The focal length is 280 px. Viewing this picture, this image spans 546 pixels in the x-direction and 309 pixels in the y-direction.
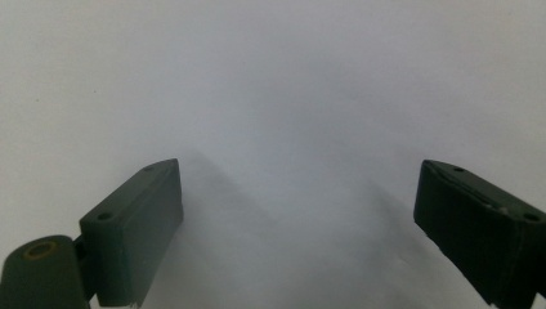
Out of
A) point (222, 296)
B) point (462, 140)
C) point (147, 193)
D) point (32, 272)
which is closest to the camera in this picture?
point (32, 272)

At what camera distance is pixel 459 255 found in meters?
0.08

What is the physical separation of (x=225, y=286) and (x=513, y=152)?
0.15 meters

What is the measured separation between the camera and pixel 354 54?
15.0 centimetres

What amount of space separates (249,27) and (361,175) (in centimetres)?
9.8

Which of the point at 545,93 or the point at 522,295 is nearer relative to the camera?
the point at 522,295

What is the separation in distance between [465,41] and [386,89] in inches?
2.46

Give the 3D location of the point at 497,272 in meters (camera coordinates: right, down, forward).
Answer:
(0.053, 0.028, 0.066)

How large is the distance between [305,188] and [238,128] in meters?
0.04

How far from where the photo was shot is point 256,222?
11.6 cm

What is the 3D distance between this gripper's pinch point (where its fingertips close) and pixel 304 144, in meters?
0.02

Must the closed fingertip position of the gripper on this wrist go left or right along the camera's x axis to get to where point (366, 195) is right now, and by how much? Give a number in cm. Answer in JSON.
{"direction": "right", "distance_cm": 3.3}

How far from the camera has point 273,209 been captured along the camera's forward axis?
11.9cm

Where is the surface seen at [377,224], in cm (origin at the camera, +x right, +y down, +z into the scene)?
(4.5, 3.0, 11.9)

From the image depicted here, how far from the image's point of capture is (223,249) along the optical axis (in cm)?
11.2

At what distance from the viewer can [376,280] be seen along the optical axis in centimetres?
11.2

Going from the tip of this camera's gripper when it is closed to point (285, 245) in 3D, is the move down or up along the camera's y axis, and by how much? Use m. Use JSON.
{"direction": "down", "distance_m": 0.031}

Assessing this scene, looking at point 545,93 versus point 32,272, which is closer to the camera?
point 32,272

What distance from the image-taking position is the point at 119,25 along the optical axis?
0.478 ft

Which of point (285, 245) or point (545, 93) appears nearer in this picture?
point (285, 245)

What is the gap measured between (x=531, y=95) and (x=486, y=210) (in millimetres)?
128

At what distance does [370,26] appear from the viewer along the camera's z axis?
0.16 meters

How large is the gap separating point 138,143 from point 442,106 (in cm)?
15.0

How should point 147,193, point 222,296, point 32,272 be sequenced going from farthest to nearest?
point 222,296 → point 147,193 → point 32,272

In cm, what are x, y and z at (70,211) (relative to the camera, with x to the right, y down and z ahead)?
(-8.2, 2.3, 11.2)

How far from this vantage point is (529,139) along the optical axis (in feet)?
0.46

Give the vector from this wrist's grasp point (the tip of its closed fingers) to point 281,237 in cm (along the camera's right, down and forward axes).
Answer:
(-0.5, 2.8, 0.2)
